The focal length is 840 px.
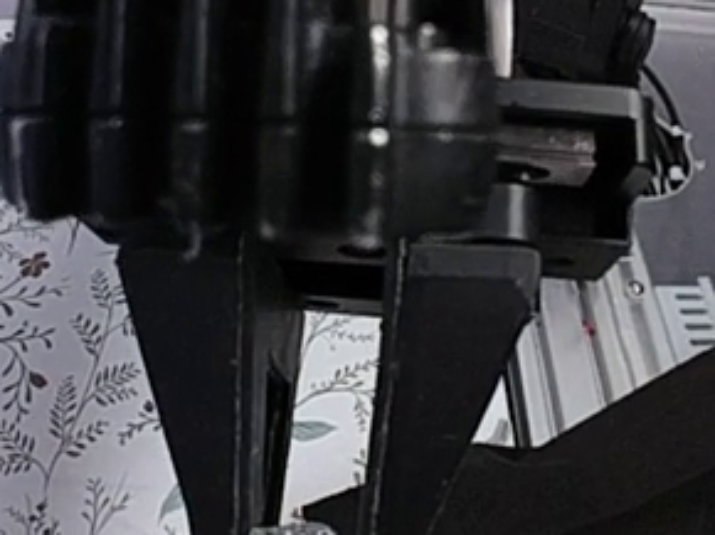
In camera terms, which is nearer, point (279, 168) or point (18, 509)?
point (279, 168)

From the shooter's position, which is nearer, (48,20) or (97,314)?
(48,20)

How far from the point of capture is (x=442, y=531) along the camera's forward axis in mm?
299

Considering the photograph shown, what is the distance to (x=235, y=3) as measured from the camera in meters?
0.049

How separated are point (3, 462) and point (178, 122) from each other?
0.371 m

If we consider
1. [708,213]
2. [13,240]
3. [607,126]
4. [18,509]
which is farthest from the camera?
[708,213]

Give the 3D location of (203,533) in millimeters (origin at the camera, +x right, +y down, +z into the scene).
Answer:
(-23, 42, 126)

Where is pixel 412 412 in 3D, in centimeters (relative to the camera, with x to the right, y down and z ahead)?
(0.8, 2.1, 12.2)

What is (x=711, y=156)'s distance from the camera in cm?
55.1

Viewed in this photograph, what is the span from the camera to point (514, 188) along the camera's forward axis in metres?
0.122

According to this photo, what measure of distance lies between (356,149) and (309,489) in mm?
347

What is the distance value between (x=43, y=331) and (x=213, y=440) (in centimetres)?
33.1

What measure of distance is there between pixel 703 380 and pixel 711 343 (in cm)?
9.6

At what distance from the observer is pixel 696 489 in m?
0.328

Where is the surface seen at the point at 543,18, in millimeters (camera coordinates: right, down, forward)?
(99, -129, 420)

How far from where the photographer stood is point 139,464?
1.236 feet

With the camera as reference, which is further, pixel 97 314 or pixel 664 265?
pixel 664 265

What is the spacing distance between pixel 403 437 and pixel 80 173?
0.081 meters

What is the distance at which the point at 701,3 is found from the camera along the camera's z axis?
67.8 centimetres

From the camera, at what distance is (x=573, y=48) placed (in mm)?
423

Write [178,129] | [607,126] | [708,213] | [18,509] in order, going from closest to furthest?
[178,129], [607,126], [18,509], [708,213]

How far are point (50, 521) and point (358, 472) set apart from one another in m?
0.143

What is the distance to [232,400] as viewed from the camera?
0.121 metres
